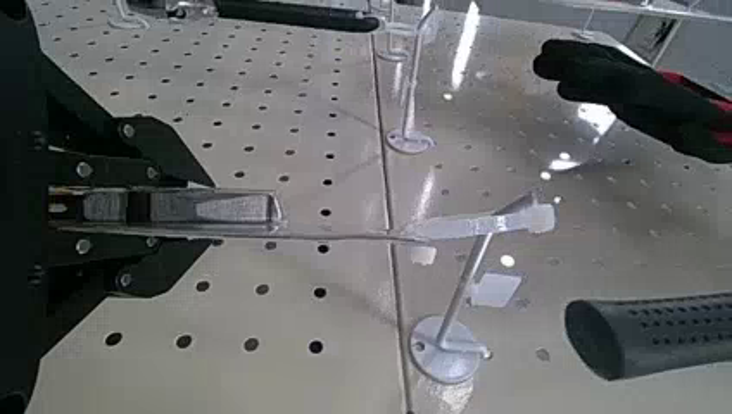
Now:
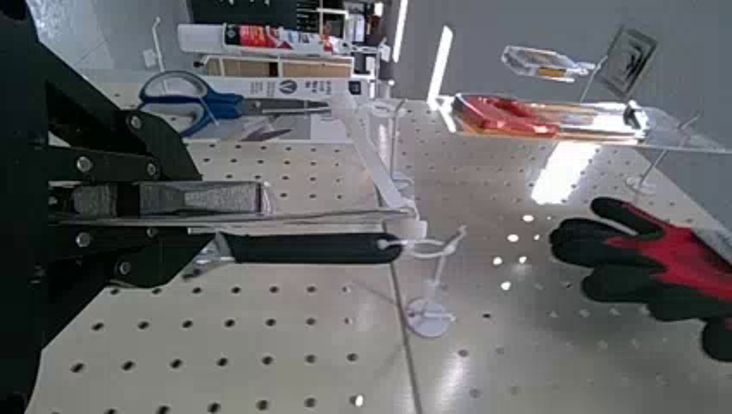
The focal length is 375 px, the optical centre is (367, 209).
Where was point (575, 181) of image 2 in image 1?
hidden
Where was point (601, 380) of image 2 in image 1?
[573, 199]
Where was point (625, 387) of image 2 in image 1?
[596, 206]
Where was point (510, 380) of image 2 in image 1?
[481, 188]
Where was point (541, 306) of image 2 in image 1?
[522, 146]
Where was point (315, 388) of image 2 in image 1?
[291, 170]
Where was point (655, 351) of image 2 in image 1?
[631, 188]
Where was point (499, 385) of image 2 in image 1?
[470, 190]
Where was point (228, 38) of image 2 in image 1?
out of view
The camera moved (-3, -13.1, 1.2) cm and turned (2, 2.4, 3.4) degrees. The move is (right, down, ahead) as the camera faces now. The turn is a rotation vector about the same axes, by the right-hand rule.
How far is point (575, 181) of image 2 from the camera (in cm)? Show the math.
Match in image 1: hidden, so can't triangulate
Estimated depth ≈ 45.9 cm
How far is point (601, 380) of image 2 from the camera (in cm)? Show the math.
Match in image 1: (573, 199)
Lens distortion: small
Without the rotation = (573, 199) rotated by (-2, -2.4, -3.4) degrees = (552, 201)
Parallax in y = 201 - 380 = -179 px
Pixels from centre = 201 - 209 = -8 px
Depth = (focal length * move down - pixels from centre * move ahead) / parallax = (375 * (-13.1) - (-8) * 1.2) / (-179) = (-4912.5 - (-9.6)) / (-179) = -4902.9 / (-179) = 27.4 cm
